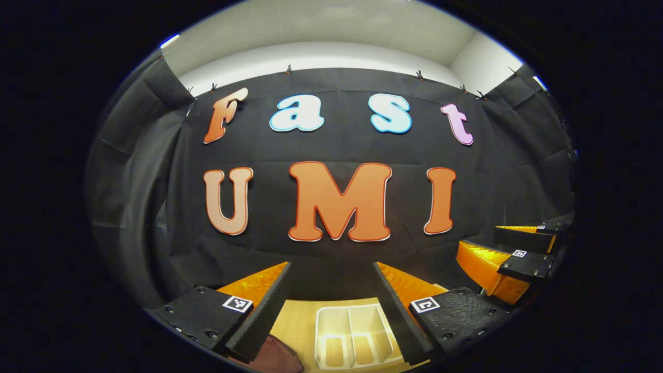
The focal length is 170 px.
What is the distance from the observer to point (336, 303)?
49.4cm

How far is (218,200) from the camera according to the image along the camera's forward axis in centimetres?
59.3

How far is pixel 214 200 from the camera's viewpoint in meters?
0.59

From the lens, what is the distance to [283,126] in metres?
0.61

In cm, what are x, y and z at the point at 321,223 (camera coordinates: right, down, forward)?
(-3.3, 13.2, 56.6)

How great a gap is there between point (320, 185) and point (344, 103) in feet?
1.37

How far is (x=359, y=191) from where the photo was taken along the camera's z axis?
1.839 ft

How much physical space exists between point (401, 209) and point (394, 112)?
0.45 m

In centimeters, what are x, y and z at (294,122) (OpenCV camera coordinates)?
(-14.9, -31.3, 61.3)

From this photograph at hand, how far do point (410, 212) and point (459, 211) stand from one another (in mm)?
254

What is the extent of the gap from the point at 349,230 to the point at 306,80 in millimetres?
801

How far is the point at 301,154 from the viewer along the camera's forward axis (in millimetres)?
604

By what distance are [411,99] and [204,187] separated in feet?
3.57

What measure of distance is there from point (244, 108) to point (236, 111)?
0.05 m

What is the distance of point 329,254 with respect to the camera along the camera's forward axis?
1.847 feet

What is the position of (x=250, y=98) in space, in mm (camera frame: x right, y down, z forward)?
(-411, -526, 652)

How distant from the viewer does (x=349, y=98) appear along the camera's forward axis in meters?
0.62

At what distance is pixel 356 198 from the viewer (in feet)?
1.84
